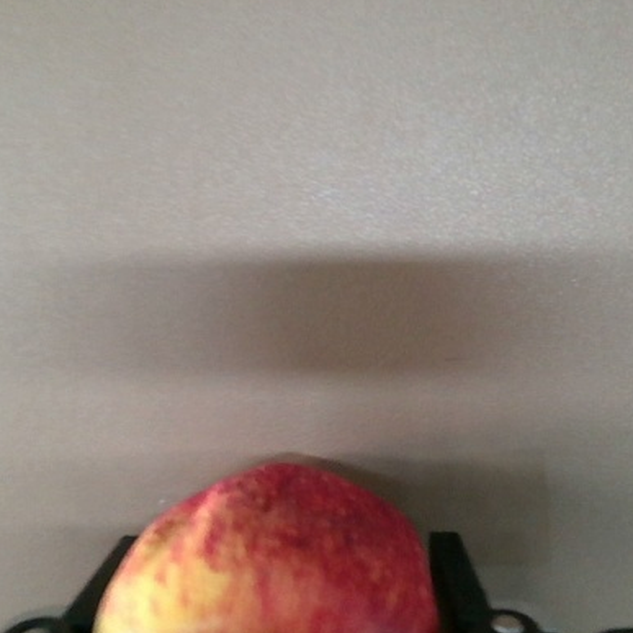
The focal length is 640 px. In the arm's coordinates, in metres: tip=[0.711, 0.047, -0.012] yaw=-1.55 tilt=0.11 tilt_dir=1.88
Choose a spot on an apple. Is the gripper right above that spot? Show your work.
Apple: at (272, 594)
Going straight down, the gripper lands at: (292, 560)
Error right in the picture ≈ 0.006 m (measured parallel to the ground, though from here the point appears left of the landing spot)
Error up in the picture ≈ 0.022 m (measured parallel to the ground, though from here the point appears below the landing spot)
Picture right, in the arm's axes = (cos(yaw), sin(yaw)) = (cos(-1.55), sin(-1.55)) = (0.021, -1.000)
Picture up, in the arm's axes = (-sin(yaw), cos(yaw)) = (1.000, 0.021)
Move = error right × picture right + error up × picture up = 0.006 × (0.021, -1.000) + 0.022 × (1.000, 0.021) = (0.022, -0.006) m
Target = tip + move = (0.711, 0.047) + (0.022, -0.006) = (0.733, 0.041) m
Length of the move = √(0.022² + (-0.006)²) = 0.023 m
Lined up (within 0.02 m)? 0.023 ≥ 0.02, so no
